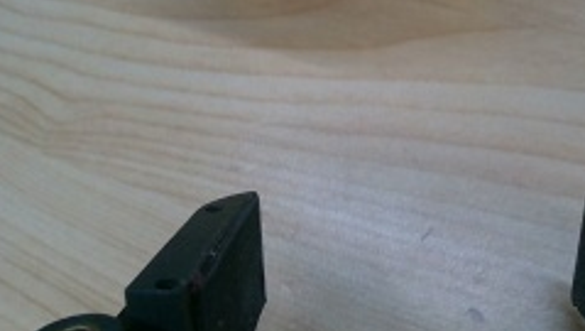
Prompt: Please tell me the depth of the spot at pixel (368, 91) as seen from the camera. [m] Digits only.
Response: 0.146

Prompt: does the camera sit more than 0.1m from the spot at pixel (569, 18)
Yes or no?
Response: yes

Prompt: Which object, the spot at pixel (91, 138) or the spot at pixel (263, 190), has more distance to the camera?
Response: spot at pixel (91, 138)

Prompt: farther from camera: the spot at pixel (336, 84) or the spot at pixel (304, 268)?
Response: spot at pixel (336, 84)

